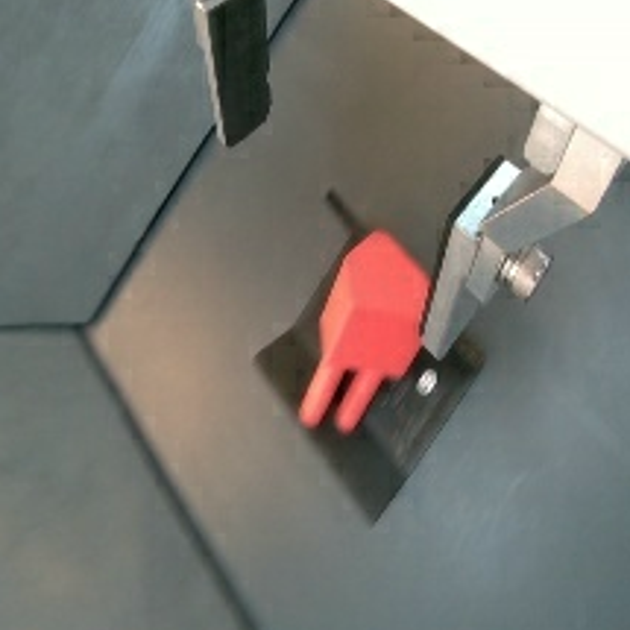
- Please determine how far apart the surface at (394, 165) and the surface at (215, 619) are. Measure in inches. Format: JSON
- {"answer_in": 11.4}
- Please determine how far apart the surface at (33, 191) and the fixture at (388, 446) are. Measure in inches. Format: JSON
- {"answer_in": 13.1}
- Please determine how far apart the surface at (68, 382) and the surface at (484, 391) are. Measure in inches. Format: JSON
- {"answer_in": 13.7}
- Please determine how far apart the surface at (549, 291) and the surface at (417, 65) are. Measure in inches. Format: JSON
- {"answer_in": 6.4}
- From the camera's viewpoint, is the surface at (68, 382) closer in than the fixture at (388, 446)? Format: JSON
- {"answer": false}
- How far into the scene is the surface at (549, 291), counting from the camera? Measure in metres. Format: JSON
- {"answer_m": 0.308}
